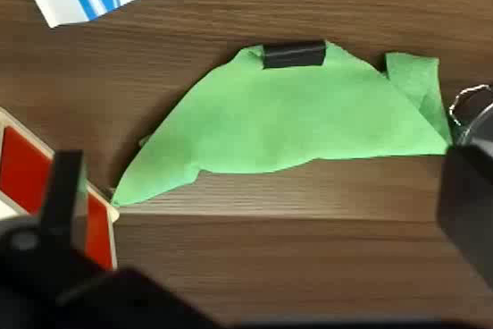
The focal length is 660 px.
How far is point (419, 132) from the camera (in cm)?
55.7
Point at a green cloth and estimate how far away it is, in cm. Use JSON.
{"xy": [260, 120], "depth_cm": 55.7}
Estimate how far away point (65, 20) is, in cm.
48.8
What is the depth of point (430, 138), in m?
0.559
